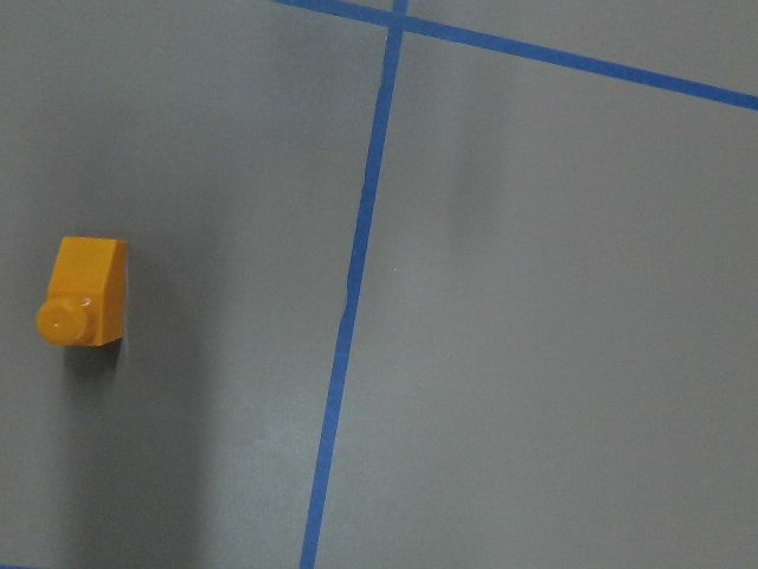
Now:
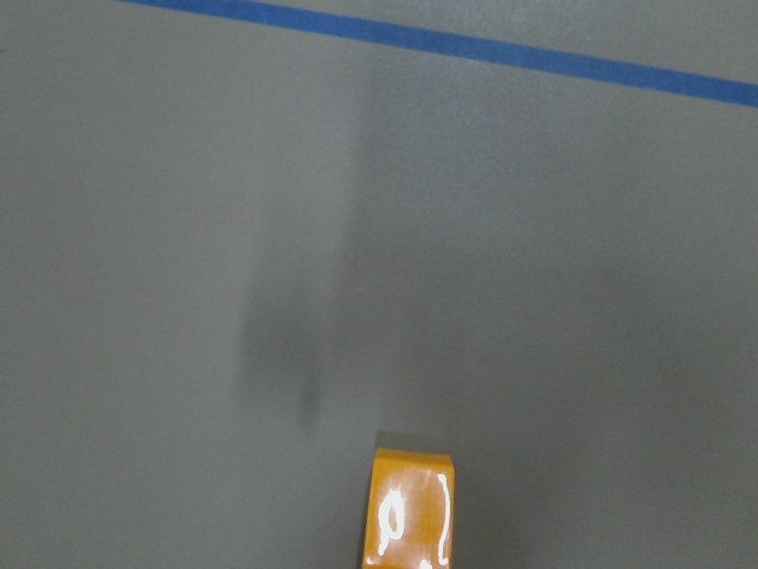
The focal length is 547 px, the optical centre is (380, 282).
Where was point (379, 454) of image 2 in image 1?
[69, 237]
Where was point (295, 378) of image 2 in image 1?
[15, 195]
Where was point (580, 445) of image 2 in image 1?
[212, 231]
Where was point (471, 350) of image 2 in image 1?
[138, 173]
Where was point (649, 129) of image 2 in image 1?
[253, 26]
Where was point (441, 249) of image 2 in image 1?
[114, 106]
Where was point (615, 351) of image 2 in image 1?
[232, 172]
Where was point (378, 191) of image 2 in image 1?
[67, 65]
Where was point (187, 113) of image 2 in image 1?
out of view
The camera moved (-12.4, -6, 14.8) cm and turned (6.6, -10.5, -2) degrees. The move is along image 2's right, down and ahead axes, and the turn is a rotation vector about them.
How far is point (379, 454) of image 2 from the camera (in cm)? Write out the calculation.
Match in image 1: (69, 237)
Lens distortion: small
Without the rotation = (69, 237) rotated by (-6.6, 10.5, 2) degrees = (192, 293)
Disparity in x = 192 − 379 = -187 px
Pixels from centre = 192 − 380 = -188 px
Depth = (focal length × move right − pixels from centre × move ahead) ÷ disparity = (547 × (-12.4) − (-188) × 14.8) ÷ (-187) = (-6782.8 − (-2782.4)) ÷ (-187) = -4000.4 ÷ (-187) = 21.4 cm
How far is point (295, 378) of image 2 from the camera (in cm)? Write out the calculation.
Match in image 1: (15, 195)
Lens distortion: small
Without the rotation = (15, 195) rotated by (-6.6, 10.5, 2) degrees = (150, 254)
Disparity in x = 150 − 295 = -145 px
Pixels from centre = 150 − 380 = -230 px
Depth = (focal length × move right − pixels from centre × move ahead) ÷ disparity = (547 × (-12.4) − (-230) × 14.8) ÷ (-145) = (-6782.8 − (-3404)) ÷ (-145) = -3378.8 ÷ (-145) = 23.3 cm
